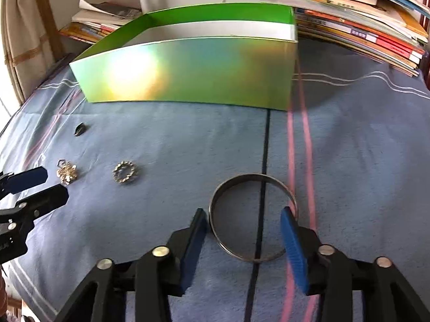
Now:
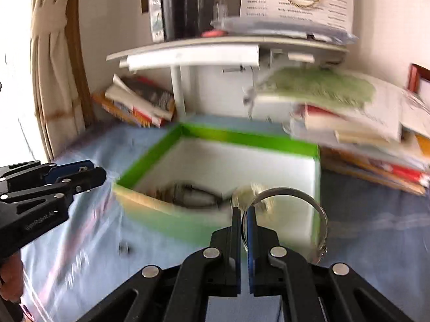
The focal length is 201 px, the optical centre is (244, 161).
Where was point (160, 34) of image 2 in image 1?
out of view
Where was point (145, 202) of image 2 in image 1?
[100, 56]
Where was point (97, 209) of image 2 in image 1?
[60, 112]
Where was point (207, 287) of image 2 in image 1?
on the gripper
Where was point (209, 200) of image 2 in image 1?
hidden
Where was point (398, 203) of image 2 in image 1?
[388, 71]
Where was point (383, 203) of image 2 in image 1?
[372, 65]
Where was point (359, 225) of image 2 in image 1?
[348, 77]
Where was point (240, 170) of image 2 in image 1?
hidden
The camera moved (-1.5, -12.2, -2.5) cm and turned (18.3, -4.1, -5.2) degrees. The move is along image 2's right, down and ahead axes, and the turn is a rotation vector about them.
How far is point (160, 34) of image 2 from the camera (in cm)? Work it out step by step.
In image 1: out of view, so can't triangulate
Depth ~ 37.1 cm
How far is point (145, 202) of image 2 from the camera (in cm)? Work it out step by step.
In image 1: (100, 56)
Lens distortion: too large to triangulate
Depth ~ 22.1 cm
